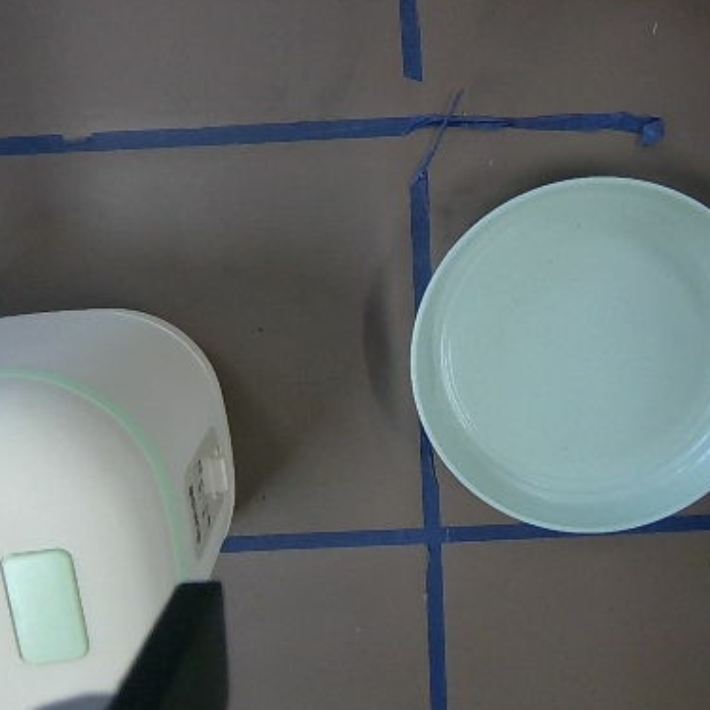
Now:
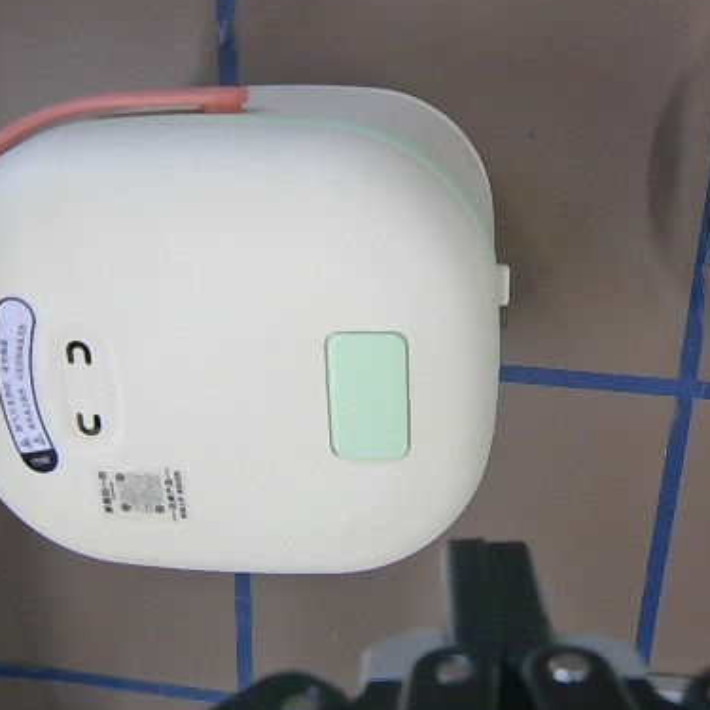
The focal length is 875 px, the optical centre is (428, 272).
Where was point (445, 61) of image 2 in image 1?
[175, 275]
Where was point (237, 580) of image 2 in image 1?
out of view
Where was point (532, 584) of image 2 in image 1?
on the gripper
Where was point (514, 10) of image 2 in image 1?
[227, 227]
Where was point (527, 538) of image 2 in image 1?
[317, 694]
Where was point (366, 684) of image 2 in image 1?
on the gripper
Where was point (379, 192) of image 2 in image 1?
[35, 432]
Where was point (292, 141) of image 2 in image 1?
out of view
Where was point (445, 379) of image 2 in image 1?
[112, 583]
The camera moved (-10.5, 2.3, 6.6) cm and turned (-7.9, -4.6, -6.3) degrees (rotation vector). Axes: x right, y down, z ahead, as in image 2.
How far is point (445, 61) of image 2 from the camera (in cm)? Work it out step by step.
In image 1: (175, 275)
Lens distortion: small
Without the rotation = (175, 275) rotated by (7.9, 4.6, 6.3) degrees = (255, 131)
Shift in x = 255 − 445 = -190 px
Pixels from centre = 255 − 428 = -173 px
Depth = (focal length × move right − pixels from centre × move ahead) ÷ shift = (875 × (-10.5) − (-173) × 6.6) ÷ (-190) = (-9187.5 − (-1141.8)) ÷ (-190) = -8045.7 ÷ (-190) = 42.3 cm
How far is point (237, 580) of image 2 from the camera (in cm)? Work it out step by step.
In image 1: out of view, so can't triangulate
Depth by eye ≈ 53.3 cm
